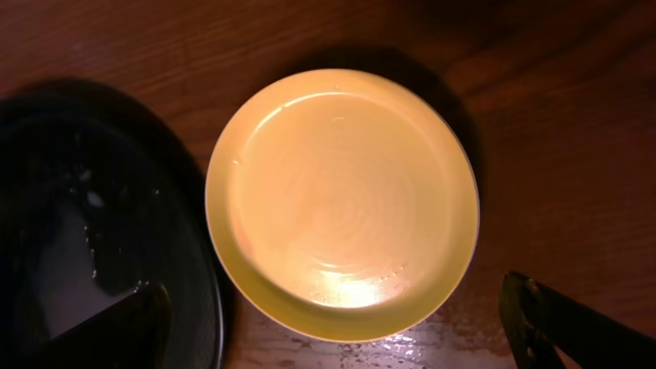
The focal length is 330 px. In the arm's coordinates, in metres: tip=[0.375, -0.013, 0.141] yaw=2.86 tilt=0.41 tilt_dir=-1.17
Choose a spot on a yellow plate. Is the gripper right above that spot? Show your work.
Yellow plate: pixel (342, 198)
Where the gripper would land: (380, 211)
Gap right in the picture ≈ -0.026 m
Gap up in the picture ≈ 0.008 m
Picture right, in the arm's axes = (cos(yaw), sin(yaw)) = (cos(2.86), sin(2.86)) = (-0.961, 0.278)
Picture up, in the arm's axes = (-sin(yaw), cos(yaw)) = (-0.278, -0.961)
Move = gap right * picture right + gap up * picture up = -0.026 * (-0.961, 0.278) + 0.008 * (-0.278, -0.961) = (0.023, -0.015) m
Goal = tip + move = (0.375, -0.013) + (0.023, -0.015) = (0.398, -0.028) m
Length of the move = sqrt(0.023^2 + (-0.015)^2) = 0.027 m
Lined up (within 0.02 m)? 0.027 >= 0.02, so no
